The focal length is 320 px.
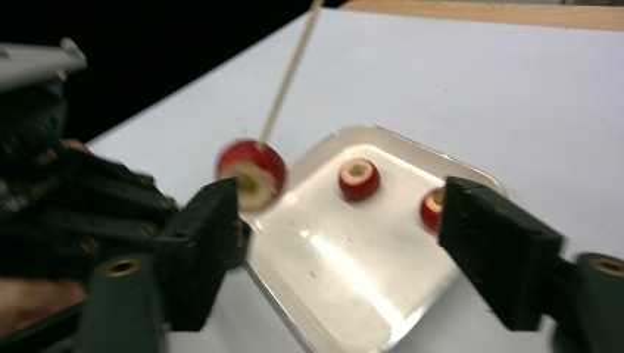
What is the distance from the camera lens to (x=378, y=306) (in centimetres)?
18.3

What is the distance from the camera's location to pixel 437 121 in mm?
280

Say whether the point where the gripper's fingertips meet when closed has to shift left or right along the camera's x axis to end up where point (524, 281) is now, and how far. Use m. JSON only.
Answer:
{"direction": "right", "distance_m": 0.036}

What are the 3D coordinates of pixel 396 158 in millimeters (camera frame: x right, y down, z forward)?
(69, -15, 261)

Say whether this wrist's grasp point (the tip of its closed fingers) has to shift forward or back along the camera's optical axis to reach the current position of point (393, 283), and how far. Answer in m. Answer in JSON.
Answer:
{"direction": "forward", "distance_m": 0.077}

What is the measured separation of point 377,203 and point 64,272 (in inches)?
7.27

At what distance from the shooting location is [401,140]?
0.830 feet

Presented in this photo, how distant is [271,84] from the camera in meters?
0.432

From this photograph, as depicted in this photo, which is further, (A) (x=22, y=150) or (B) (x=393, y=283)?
(B) (x=393, y=283)

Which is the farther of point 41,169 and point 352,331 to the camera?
point 352,331

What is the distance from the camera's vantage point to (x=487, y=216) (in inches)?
3.06

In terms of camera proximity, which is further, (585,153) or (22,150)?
(585,153)

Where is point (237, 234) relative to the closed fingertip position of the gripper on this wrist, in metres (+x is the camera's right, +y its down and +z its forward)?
(-0.031, 0.011, -0.015)

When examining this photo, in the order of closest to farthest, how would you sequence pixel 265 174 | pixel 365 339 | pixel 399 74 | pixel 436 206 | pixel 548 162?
1. pixel 265 174
2. pixel 365 339
3. pixel 436 206
4. pixel 548 162
5. pixel 399 74

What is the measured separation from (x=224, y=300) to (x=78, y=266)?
10.3 centimetres

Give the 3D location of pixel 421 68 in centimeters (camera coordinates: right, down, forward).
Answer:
(12.0, -11.7, 34.7)

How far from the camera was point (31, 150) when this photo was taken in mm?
139

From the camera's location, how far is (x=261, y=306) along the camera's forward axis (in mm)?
208

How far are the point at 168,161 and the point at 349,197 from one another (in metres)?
0.237

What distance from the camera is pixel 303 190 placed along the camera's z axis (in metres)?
0.268

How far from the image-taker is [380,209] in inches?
9.05

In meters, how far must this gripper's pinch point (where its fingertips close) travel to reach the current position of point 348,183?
0.119

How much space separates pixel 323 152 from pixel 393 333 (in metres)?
0.155

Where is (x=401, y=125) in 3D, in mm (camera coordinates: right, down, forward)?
(82, -46, 292)

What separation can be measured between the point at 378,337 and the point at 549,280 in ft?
0.408

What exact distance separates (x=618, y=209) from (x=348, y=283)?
16.1cm

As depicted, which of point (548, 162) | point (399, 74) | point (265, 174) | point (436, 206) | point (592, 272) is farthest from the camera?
point (399, 74)
